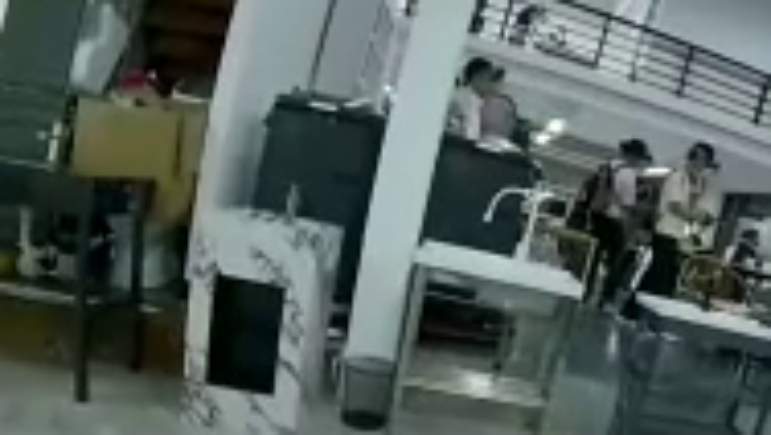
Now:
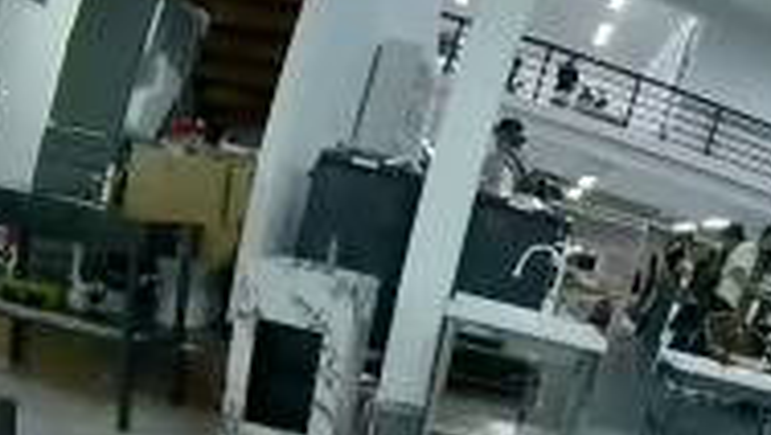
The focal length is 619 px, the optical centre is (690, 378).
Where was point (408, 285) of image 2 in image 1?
[372, 234]
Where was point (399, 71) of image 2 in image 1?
[358, 12]
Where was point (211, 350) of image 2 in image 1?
[169, 311]
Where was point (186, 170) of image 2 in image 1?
[136, 122]
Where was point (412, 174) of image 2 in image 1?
[373, 117]
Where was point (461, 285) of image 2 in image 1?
[429, 232]
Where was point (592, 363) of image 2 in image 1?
[569, 310]
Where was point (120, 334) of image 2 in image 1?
[74, 299]
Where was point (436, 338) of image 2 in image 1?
[405, 288]
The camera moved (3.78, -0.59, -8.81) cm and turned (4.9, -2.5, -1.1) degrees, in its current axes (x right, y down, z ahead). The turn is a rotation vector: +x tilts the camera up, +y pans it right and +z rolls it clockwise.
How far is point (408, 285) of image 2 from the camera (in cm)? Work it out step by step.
Match in image 1: (372, 234)
Lens distortion: too large to triangulate
Estimated depth ≈ 261.5 cm
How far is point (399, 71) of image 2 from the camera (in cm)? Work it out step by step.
Match in image 1: (358, 12)
Lens distortion: too large to triangulate
Estimated depth ≈ 359.0 cm
